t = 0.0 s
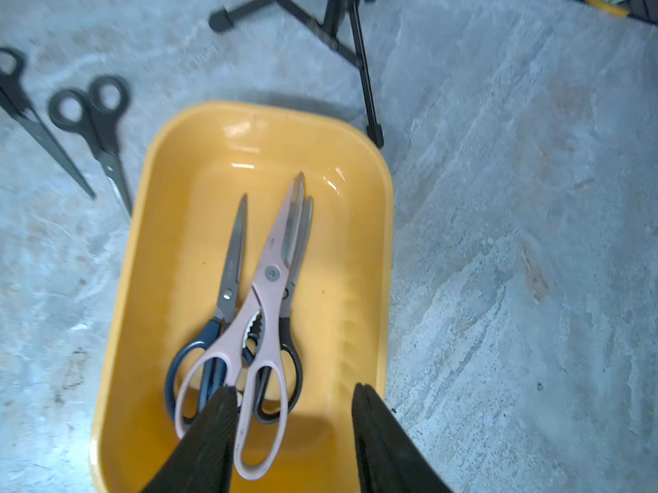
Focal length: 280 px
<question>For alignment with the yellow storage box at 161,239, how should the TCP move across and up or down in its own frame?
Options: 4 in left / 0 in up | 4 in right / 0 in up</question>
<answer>4 in left / 0 in up</answer>
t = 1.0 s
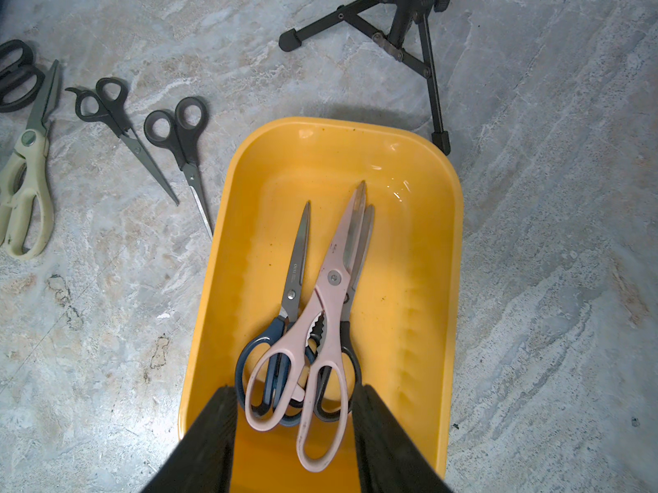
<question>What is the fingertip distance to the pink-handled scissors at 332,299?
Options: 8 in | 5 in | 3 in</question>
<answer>5 in</answer>
